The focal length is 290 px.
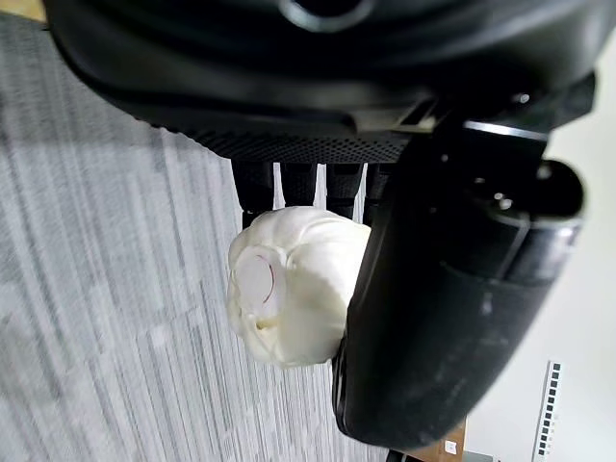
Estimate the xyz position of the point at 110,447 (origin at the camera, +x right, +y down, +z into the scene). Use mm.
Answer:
(-503, 481, 689)

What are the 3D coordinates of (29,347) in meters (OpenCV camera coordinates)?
(-0.559, 0.200, 0.553)

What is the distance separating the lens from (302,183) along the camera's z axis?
0.14 metres

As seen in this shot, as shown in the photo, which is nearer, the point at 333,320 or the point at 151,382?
the point at 333,320

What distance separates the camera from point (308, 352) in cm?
9.3

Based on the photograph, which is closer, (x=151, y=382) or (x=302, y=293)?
(x=302, y=293)

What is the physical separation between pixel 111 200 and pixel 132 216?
2.11 inches

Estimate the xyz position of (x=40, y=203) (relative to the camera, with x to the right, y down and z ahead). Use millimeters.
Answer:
(-539, -75, 558)

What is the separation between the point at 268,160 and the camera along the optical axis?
96 millimetres

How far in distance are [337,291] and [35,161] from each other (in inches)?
28.66

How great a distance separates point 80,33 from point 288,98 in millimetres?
33

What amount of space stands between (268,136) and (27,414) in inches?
32.10

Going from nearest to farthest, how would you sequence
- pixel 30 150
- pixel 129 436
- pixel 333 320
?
pixel 333 320, pixel 30 150, pixel 129 436

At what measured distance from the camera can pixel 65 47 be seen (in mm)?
47

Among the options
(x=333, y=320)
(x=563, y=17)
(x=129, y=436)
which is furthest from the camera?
(x=129, y=436)

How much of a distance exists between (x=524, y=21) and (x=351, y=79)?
0.077 feet

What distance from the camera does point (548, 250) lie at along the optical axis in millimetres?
43

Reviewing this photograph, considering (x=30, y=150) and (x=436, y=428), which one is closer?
(x=436, y=428)

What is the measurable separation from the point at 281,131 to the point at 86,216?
2.426ft

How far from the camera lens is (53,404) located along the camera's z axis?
0.59m

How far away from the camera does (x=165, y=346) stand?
0.79m

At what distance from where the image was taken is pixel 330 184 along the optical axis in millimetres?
146

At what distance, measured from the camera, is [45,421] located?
0.58 metres
